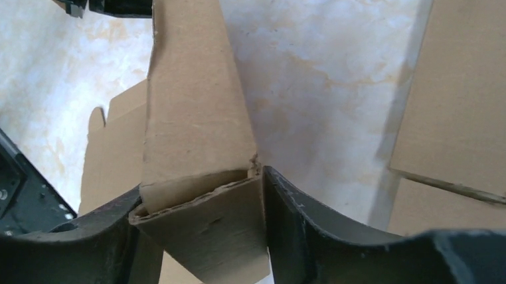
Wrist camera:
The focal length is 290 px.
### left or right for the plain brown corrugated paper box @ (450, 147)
Right.

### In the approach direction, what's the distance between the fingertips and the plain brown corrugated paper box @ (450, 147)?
About 2.0 centimetres.

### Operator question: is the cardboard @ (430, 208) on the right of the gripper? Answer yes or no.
Yes.

